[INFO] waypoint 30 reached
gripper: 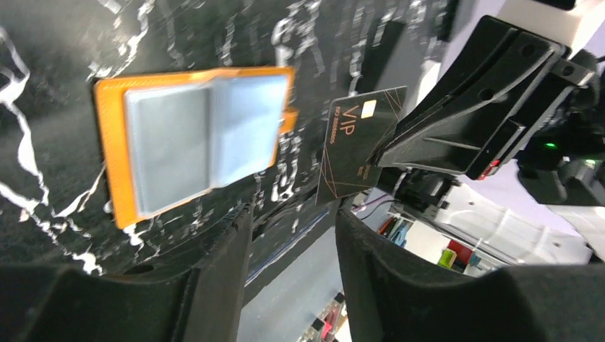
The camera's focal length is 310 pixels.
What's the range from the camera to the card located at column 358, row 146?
19.9 cm
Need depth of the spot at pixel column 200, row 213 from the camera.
28.2 cm
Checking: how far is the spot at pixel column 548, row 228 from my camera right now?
45.5 cm
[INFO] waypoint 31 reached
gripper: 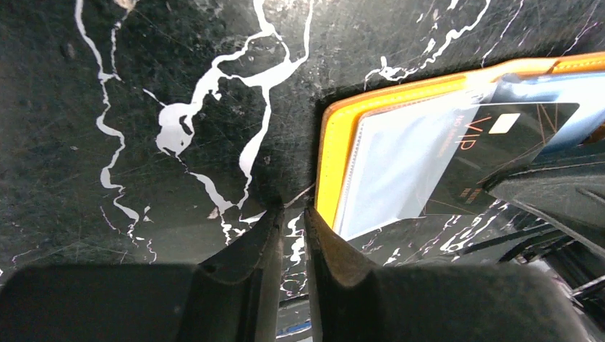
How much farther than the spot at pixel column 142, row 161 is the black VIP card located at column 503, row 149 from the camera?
4.7 cm
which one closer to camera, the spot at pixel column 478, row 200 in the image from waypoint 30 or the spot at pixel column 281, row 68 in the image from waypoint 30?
the spot at pixel column 281, row 68 in the image from waypoint 30
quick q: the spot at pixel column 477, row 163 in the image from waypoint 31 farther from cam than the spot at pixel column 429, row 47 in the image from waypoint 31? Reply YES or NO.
YES
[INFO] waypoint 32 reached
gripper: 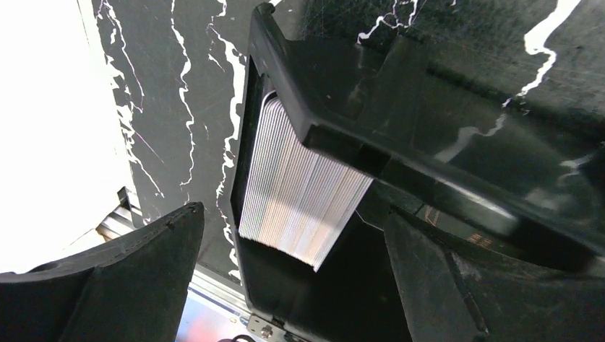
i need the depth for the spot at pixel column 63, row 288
6.0 cm
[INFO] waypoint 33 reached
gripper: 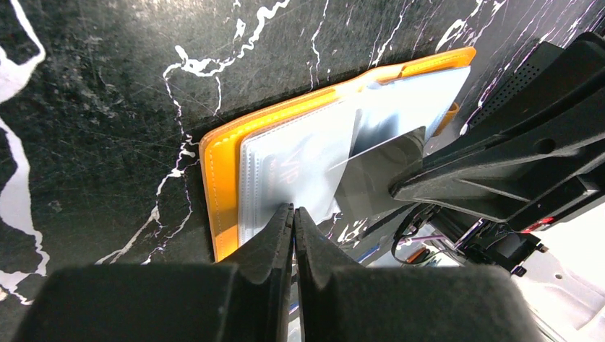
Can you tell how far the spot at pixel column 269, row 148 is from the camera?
11.3 cm
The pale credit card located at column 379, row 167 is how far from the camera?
17.8 cm
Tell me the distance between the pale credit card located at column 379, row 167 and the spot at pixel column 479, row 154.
5.6 cm
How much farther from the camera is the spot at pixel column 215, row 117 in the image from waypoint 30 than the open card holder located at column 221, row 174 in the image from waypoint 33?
12.0 cm
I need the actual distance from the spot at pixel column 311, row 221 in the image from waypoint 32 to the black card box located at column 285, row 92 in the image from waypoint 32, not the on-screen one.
6.0 cm
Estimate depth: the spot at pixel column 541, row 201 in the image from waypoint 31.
15.6 cm
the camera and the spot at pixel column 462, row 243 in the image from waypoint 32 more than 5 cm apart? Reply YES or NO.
YES
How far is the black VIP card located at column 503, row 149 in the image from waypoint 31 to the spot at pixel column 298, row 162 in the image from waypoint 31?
9.8 cm
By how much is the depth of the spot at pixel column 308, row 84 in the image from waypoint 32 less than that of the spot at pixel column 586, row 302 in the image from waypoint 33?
29.7 cm
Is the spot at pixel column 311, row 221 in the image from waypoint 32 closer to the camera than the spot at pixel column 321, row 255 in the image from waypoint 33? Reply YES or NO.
NO
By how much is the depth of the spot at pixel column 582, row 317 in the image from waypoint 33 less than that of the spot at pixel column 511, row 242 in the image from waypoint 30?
8.1 cm
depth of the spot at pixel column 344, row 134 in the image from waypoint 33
14.0 cm
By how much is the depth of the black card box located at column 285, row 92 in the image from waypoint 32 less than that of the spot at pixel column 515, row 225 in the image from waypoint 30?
38.2 cm
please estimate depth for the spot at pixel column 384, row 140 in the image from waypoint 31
12.5 cm
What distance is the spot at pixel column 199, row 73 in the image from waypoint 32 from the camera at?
17.3 cm
